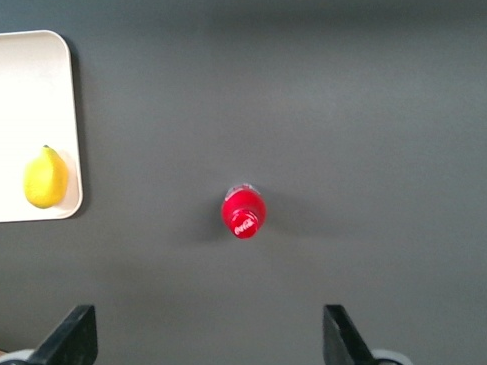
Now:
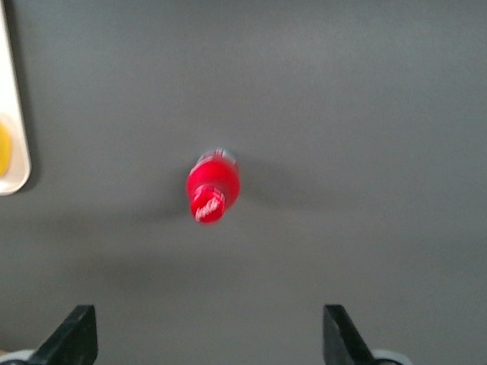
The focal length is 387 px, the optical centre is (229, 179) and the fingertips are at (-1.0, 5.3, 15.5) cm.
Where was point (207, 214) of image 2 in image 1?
[243, 231]
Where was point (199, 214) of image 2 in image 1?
[237, 231]
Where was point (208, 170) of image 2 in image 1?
[241, 197]
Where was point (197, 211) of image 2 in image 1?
[235, 229]
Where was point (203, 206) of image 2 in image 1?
[240, 225]
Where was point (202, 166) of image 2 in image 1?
[235, 194]
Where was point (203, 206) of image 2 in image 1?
[240, 225]
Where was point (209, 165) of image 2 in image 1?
[241, 194]
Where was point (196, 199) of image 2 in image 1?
[234, 219]
